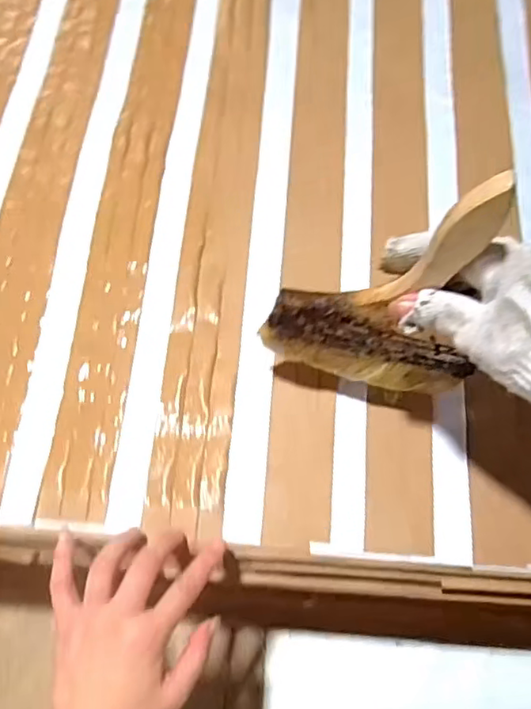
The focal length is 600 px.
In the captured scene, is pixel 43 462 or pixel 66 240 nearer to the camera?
pixel 43 462

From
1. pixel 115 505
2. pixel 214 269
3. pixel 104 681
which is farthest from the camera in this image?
pixel 214 269

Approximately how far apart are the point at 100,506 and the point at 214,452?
0.100 metres

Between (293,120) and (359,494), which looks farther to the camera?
(293,120)

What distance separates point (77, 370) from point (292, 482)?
0.205 m

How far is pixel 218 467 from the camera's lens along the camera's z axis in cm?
47.9

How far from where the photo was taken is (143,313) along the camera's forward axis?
1.739ft

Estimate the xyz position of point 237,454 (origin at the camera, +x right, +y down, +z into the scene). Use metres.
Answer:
(-0.023, 0.082, 0.484)

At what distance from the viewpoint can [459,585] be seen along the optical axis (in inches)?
18.36

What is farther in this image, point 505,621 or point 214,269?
point 505,621

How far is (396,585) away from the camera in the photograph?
18.76 inches

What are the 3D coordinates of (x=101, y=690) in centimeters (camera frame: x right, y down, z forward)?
(-10.2, 20.9, 35.4)

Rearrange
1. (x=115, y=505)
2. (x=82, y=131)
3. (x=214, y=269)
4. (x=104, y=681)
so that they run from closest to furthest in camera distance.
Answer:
(x=104, y=681), (x=115, y=505), (x=214, y=269), (x=82, y=131)

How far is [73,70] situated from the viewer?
0.657 m

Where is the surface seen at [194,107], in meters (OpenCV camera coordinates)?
(-0.072, -0.248, 0.633)

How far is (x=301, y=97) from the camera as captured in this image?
64.7 centimetres

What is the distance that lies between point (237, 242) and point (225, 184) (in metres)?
0.066

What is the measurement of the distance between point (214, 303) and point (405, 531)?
0.825ft

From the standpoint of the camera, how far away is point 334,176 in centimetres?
59.9

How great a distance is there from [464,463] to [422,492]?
43mm

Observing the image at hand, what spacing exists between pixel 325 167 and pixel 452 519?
0.352 meters

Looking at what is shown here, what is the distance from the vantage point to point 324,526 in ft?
1.520

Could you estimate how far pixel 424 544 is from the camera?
1.496 feet
